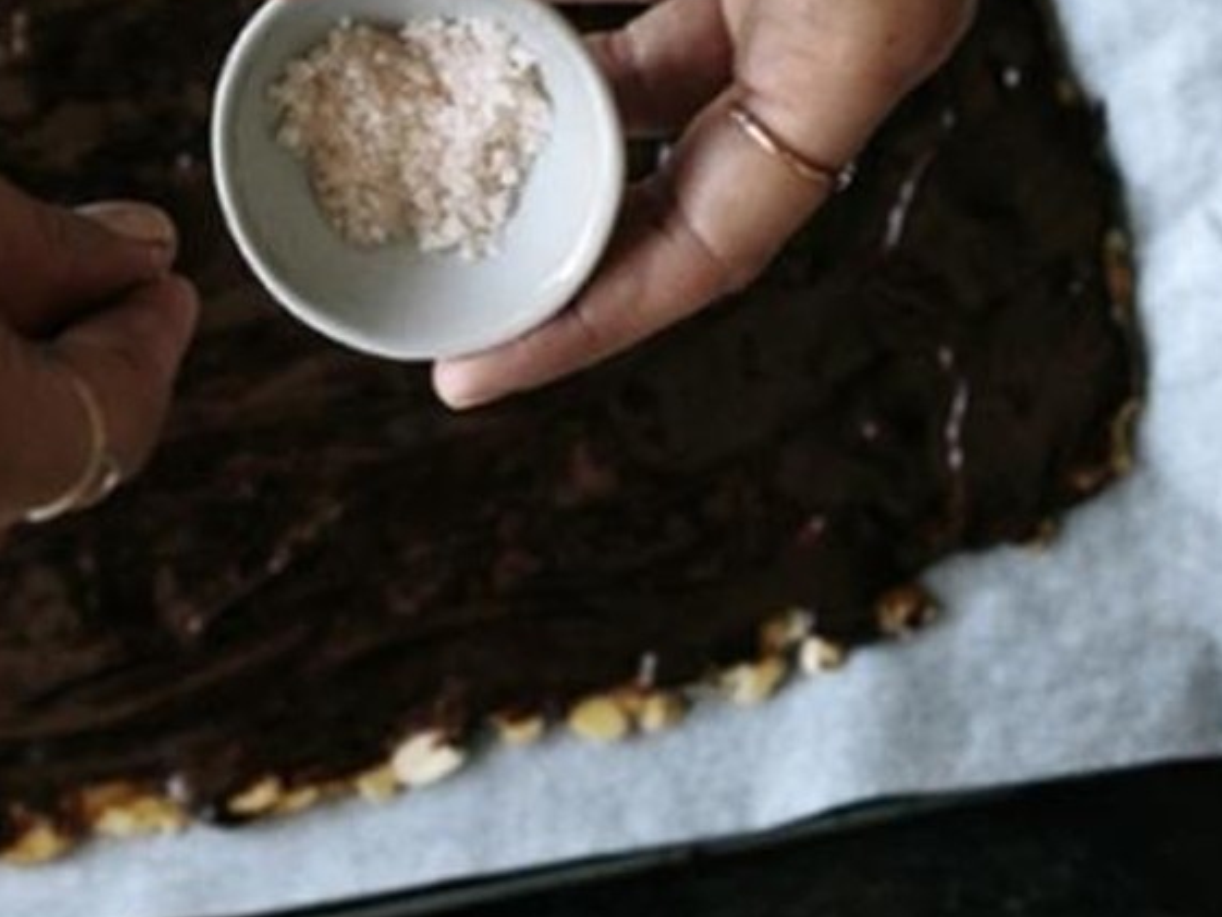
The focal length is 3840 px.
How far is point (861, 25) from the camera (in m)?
0.541
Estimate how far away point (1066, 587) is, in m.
0.660
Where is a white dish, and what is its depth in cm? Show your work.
Pixel: (401, 271)
Edge pixels: (212, 120), (611, 227)
Size in the image = sqrt((611 - 212)^2 + (227 - 120)^2) = 413 px
Actual size ≈ 6.2 cm
Depth = focal length * actual size / size in the image = 3840 * 6.2 / 413 = 57.6 cm
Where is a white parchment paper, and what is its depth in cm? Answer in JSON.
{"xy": [1027, 671], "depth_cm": 65.9}
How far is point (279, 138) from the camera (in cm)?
58.3
